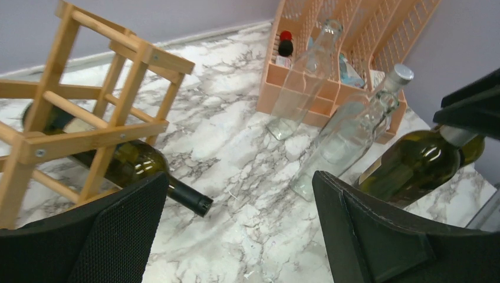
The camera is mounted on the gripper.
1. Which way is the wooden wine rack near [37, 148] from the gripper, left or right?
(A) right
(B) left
B
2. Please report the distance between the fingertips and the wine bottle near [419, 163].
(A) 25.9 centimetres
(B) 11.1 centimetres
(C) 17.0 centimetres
A
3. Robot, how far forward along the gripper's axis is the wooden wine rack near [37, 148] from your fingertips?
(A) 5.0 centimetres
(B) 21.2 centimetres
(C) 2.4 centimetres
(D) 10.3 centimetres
A
